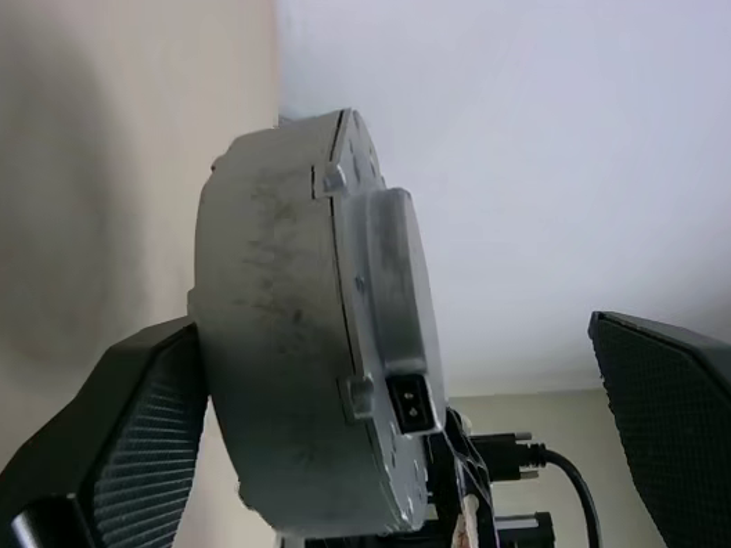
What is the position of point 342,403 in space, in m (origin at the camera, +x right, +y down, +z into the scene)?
(-0.004, 0.020, 0.084)

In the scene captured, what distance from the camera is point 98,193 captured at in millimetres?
187

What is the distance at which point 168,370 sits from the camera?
75 millimetres

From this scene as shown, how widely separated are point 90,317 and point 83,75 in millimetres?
81

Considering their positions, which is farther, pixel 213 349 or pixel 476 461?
pixel 476 461

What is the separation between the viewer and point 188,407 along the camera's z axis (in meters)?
0.087

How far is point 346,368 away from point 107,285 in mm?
137

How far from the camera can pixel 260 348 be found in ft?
0.280

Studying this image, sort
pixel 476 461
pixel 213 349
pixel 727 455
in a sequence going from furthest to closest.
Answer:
pixel 476 461 > pixel 213 349 > pixel 727 455

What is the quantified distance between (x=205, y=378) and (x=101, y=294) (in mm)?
114

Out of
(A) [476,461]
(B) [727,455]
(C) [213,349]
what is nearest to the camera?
(B) [727,455]

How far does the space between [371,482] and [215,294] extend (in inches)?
1.58

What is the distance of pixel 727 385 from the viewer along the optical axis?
2.61 inches

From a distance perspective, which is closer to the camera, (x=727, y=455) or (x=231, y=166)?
(x=727, y=455)

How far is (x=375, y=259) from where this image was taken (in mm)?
93

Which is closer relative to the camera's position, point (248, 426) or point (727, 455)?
point (727, 455)

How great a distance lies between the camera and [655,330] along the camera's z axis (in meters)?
0.083

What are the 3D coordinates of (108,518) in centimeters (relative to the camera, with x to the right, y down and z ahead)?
(-2.9, 2.7, 5.9)

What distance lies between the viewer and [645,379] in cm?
8.4

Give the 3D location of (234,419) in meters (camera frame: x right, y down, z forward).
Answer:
(-0.022, 0.024, 0.088)

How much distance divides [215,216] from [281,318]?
0.070 ft

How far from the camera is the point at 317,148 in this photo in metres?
0.095

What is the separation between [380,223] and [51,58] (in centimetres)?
12.8
